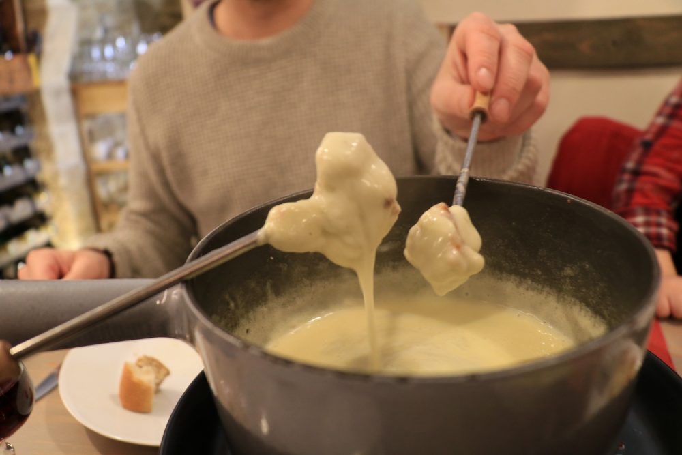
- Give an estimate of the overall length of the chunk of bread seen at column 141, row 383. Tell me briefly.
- Looks like 1.5 inches.
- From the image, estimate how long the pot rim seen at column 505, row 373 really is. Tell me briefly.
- Best guess, 7.5 inches.
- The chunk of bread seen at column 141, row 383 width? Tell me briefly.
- That'd be about 1.0 inches.
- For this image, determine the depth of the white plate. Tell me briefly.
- That's 22.3 inches.
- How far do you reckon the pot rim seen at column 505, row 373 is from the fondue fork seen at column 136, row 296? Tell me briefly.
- Estimated: 6.8 inches.
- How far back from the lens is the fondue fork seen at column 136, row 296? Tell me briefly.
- It's 15.1 inches away.
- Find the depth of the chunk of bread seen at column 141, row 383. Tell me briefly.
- Somewhere near 21.5 inches.
